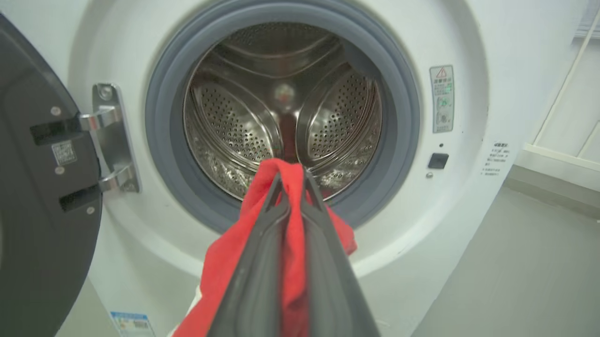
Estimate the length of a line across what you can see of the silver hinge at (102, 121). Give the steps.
True span ≈ 12.4 cm
Endpoints: (94, 84), (117, 189)
Apparent span = √((117 - 94)² + (189 - 84)²) = 107 px
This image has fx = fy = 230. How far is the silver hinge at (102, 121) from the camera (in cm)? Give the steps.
Depth = focal length · true span / apparent span = 230 · 12.4 / 107 = 26.7 cm
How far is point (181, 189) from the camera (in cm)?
31.6
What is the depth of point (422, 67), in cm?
25.7
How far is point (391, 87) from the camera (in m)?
0.27
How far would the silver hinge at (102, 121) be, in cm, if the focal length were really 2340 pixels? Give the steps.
Depth = focal length · true span / apparent span = 2340 · 12.4 / 107 = 271.2 cm
